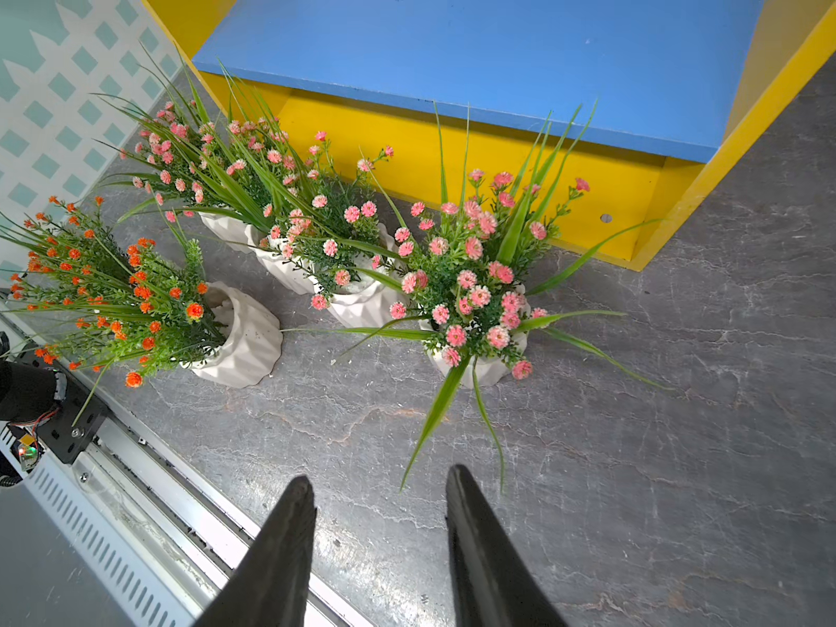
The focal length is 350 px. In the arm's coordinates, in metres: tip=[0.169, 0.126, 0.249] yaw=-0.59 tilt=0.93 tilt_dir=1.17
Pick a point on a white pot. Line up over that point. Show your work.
White pot: at (242, 362)
Where the gripper would land: (442, 489)
Error right in the picture ≈ -0.184 m
Error up in the picture ≈ 0.103 m
Picture right, in the arm's axes = (cos(yaw), sin(yaw)) = (cos(-0.59), sin(-0.59)) = (0.831, -0.556)
Picture up, in the arm's axes = (-sin(yaw), cos(yaw)) = (0.556, 0.831)
Move = error right · picture right + error up · picture up = -0.184 · (0.831, -0.556) + 0.103 · (0.556, 0.831) = (-0.096, 0.188) m
Target = tip + move = (0.169, 0.126) + (-0.096, 0.188) = (0.073, 0.314) m
Distance to move = √((-0.096)² + 0.188²) = 0.211 m
Lined up before the move (within 0.02 m)? 0.211 ≥ 0.02, so no
